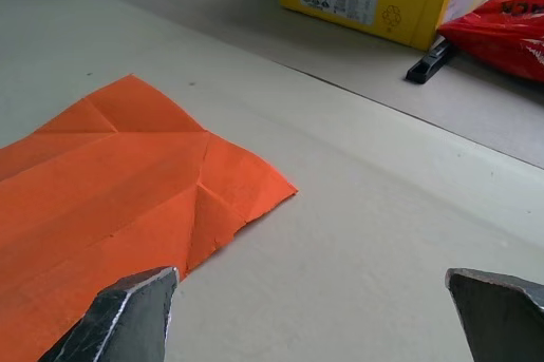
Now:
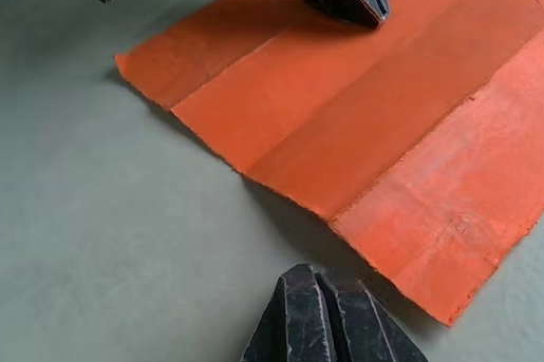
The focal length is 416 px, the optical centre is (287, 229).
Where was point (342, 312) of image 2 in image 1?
on the gripper
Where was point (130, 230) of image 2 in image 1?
out of view
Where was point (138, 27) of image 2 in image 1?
out of view
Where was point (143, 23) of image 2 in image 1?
out of view
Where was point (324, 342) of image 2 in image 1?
on the gripper
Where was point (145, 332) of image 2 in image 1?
out of view
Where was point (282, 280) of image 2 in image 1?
on the gripper
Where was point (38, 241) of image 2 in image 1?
out of view
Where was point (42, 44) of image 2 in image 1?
out of view
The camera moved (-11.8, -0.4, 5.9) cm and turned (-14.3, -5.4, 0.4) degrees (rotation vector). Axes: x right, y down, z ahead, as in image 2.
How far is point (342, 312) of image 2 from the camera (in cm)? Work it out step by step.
Same point in image 1: it moves with the camera, so can't triangulate
Depth by eye ≈ 7.4 cm
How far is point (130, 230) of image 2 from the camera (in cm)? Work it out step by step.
Same point in image 1: out of view, so can't triangulate
Depth by eye ≈ 11.8 cm
